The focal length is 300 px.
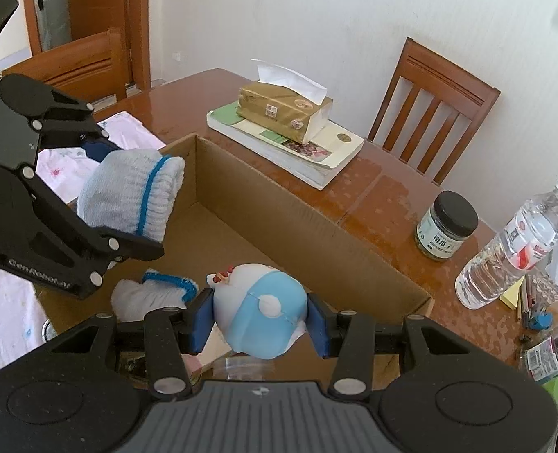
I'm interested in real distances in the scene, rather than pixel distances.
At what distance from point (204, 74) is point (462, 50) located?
871 millimetres

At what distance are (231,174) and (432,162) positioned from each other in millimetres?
1001

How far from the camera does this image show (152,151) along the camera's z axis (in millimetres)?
201

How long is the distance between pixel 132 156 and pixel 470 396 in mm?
216

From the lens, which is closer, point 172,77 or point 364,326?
point 364,326

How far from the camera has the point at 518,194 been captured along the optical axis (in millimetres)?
901

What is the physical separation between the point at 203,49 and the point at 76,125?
1696 mm

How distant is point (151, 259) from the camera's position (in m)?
0.182

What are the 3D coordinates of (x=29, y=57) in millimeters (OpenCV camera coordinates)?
(-1345, -939, 1042)

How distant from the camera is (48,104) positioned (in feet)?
0.464

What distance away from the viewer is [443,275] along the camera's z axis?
385 mm

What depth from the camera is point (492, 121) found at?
85.1cm

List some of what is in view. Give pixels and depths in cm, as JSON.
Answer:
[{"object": "blue-and-white plush toy", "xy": [258, 311], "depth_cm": 11.3}]

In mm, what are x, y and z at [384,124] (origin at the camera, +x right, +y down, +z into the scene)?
(426, -407, 1128)

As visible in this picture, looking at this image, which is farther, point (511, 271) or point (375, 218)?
point (375, 218)

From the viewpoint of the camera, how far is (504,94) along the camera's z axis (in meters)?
0.769

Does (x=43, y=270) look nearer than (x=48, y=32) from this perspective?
Yes

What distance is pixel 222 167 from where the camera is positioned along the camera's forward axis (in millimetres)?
308
